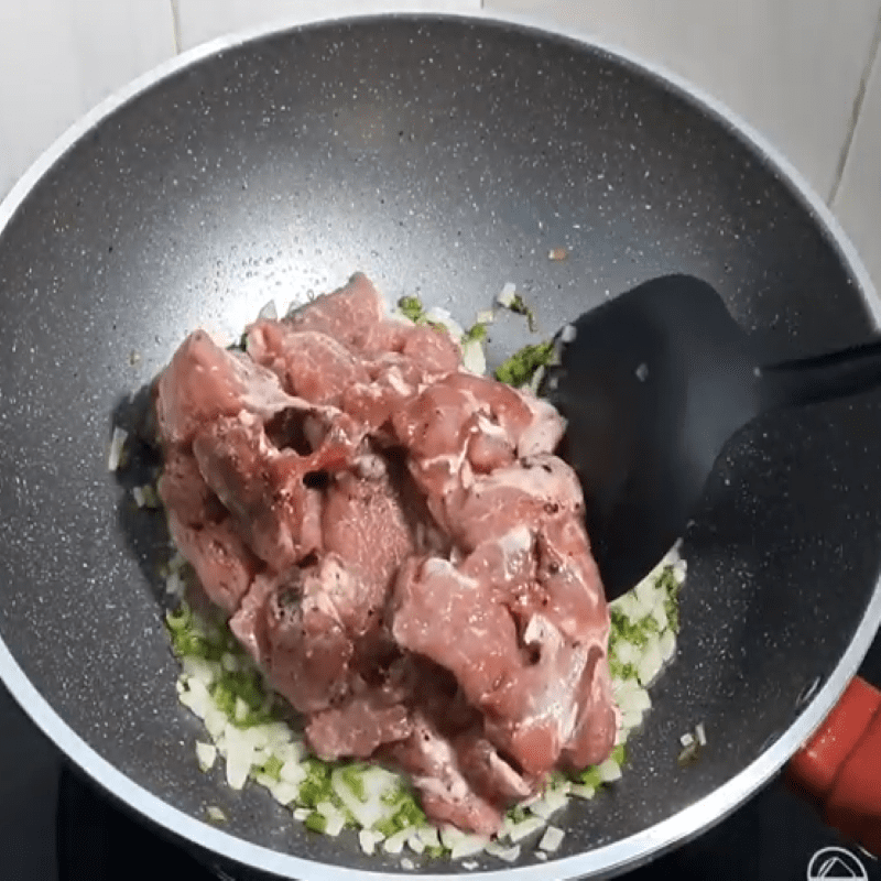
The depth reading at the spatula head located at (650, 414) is 694mm.
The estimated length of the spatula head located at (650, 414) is 105mm.
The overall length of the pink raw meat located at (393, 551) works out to 174mm.
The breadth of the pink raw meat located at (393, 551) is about 120mm.
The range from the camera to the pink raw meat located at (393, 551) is 695mm.
